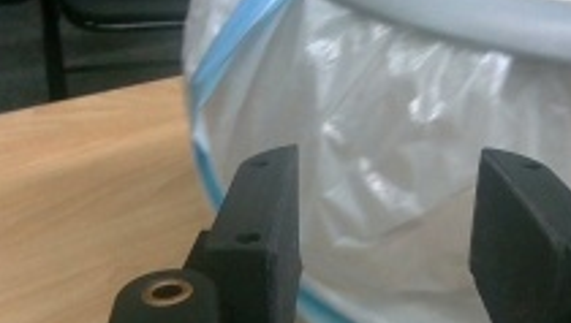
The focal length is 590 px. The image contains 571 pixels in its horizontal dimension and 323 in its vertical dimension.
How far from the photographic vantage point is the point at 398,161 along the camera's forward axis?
14.1 centimetres

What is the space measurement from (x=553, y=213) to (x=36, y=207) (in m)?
0.39

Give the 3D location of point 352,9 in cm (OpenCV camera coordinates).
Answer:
(1.6, -3.6, 14.0)

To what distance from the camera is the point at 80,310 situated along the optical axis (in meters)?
0.35

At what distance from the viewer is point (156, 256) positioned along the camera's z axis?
0.39m

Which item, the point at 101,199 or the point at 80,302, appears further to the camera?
the point at 101,199

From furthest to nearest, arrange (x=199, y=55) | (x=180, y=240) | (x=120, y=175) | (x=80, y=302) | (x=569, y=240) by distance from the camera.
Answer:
(x=120, y=175) → (x=180, y=240) → (x=80, y=302) → (x=199, y=55) → (x=569, y=240)

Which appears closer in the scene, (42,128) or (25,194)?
(25,194)

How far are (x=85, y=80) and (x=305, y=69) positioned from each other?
1509 mm

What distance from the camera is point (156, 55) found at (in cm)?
170.2

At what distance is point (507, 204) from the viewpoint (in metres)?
0.09

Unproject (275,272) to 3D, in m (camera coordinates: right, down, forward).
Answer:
(-0.001, 0.014, 0.076)

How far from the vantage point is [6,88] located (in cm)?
154.4

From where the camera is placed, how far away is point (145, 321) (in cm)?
6.6

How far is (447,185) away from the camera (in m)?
0.14

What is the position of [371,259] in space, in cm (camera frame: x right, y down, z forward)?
(2.3, 2.7, 15.8)

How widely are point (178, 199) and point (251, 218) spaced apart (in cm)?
35.7

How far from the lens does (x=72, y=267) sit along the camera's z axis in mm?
373

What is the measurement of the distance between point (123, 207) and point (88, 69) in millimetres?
1235

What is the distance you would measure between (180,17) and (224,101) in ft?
3.11

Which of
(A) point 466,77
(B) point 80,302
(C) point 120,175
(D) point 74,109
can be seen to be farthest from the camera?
(D) point 74,109

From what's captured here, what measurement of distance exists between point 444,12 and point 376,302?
0.300 ft

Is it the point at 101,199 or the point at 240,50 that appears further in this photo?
the point at 101,199
